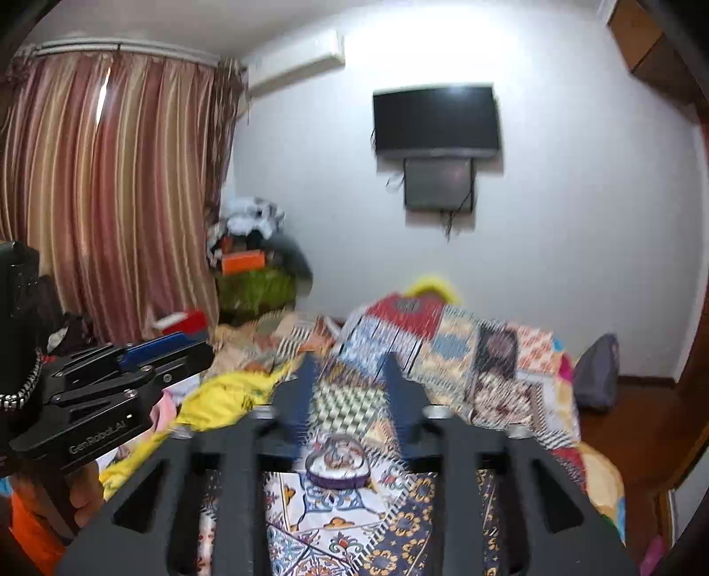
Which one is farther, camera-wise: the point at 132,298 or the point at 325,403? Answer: point at 132,298
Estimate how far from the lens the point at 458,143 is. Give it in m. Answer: 1.22
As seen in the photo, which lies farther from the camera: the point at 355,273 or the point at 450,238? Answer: point at 355,273
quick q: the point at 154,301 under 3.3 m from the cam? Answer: Yes.
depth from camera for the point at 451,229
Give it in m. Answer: 1.45
